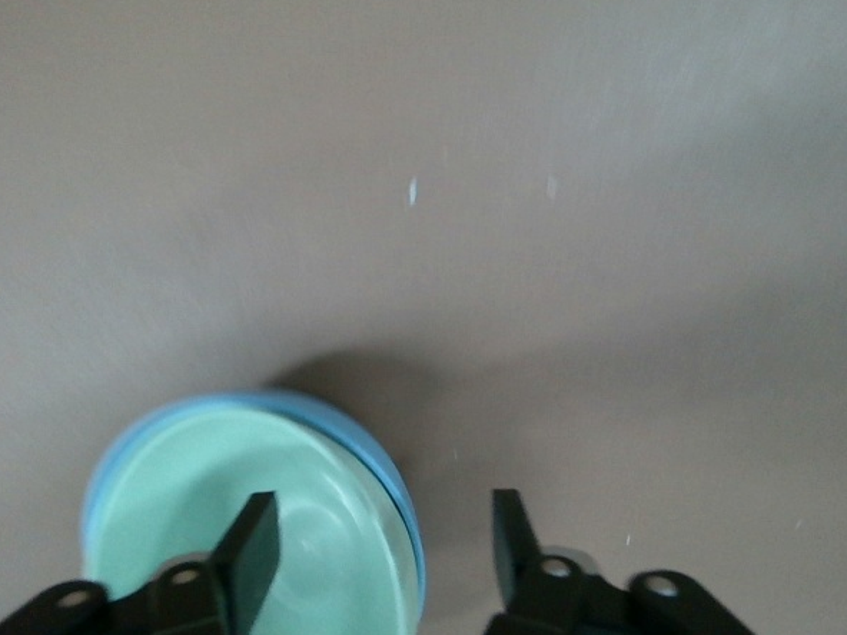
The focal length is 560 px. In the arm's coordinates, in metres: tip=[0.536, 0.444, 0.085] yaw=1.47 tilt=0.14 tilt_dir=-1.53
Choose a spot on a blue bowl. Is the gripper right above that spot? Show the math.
Blue bowl: at (382, 469)
Where the gripper would land: (419, 423)
Gap right in the picture ≈ -0.006 m
Gap up in the picture ≈ 0.001 m
Picture right, in the arm's axes = (cos(yaw), sin(yaw)) = (cos(1.47), sin(1.47)) = (0.101, 0.995)
Picture up, in the arm's axes = (-sin(yaw), cos(yaw)) = (-0.995, 0.101)
Move = gap right × picture right + gap up × picture up = -0.006 × (0.101, 0.995) + 0.001 × (-0.995, 0.101) = (-0.002, -0.006) m
Goal = tip + move = (0.536, 0.444) + (-0.002, -0.006) = (0.534, 0.438) m
Length of the move = √((-0.002)² + (-0.006)²) = 0.006 m
Lined up (within 0.02 m)? 0.006 < 0.02, so yes
